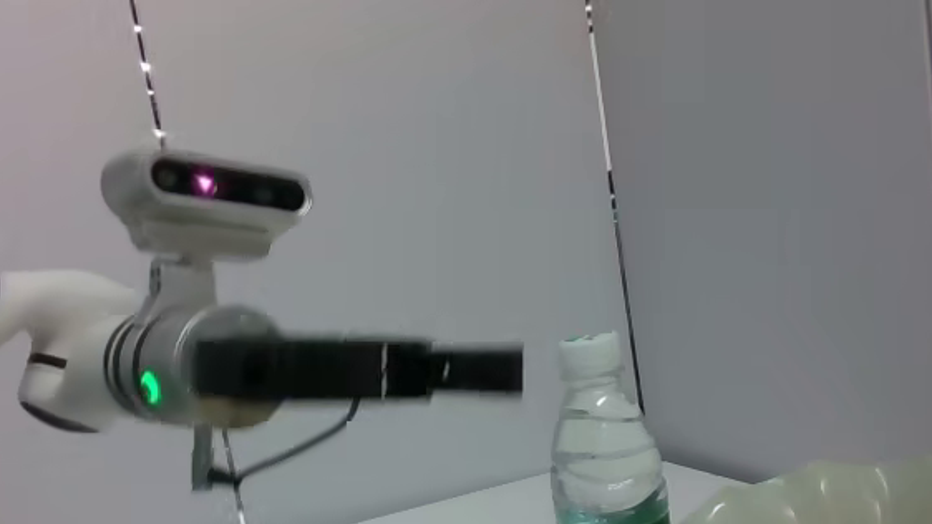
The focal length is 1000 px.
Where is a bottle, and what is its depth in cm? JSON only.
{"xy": [609, 486], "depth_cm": 50.8}
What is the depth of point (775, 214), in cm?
75.6
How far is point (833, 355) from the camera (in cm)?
72.9
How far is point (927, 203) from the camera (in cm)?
61.9
